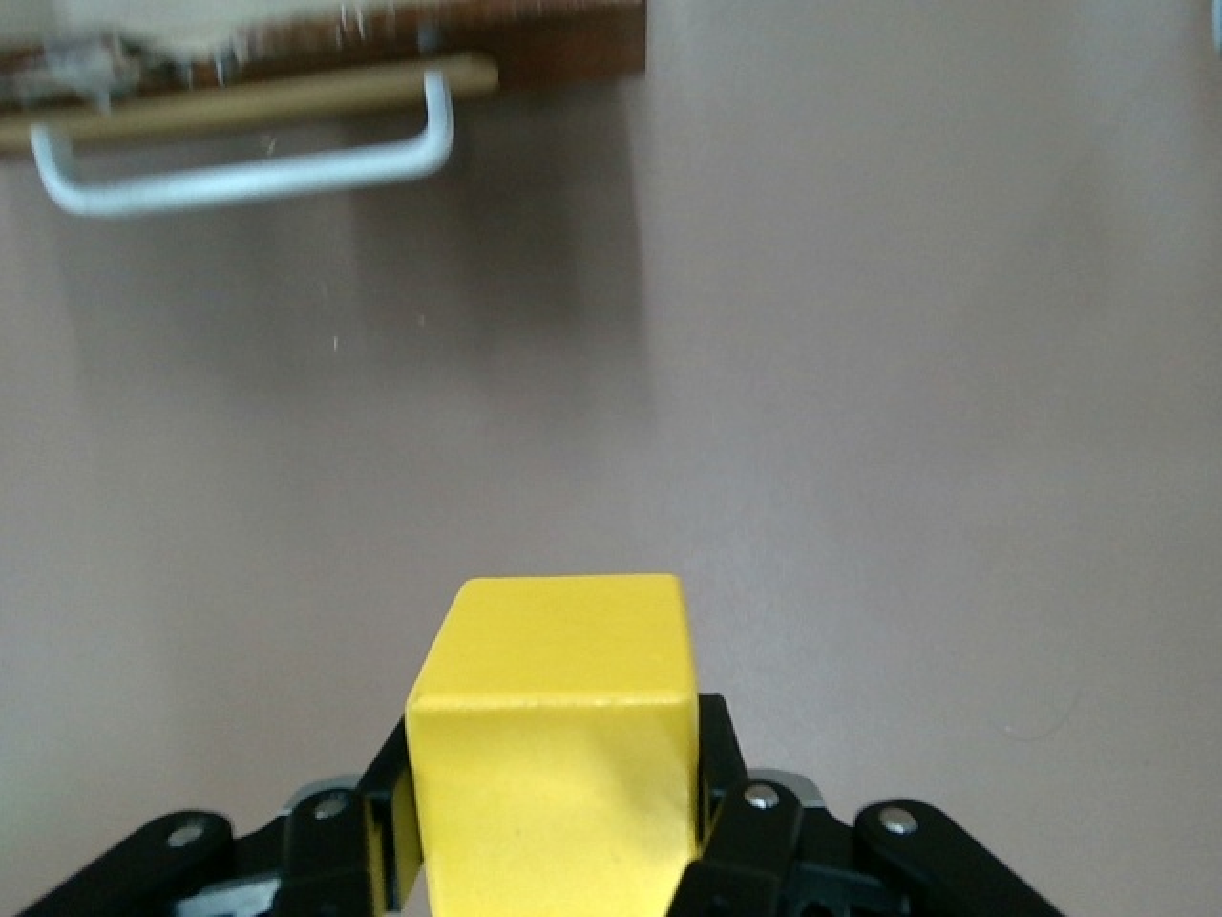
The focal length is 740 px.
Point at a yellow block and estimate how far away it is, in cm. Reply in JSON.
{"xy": [554, 744], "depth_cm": 12.4}
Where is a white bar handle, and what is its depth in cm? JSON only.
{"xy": [401, 161], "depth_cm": 28.4}
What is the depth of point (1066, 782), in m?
0.448
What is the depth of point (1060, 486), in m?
0.429
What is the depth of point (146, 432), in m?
0.454
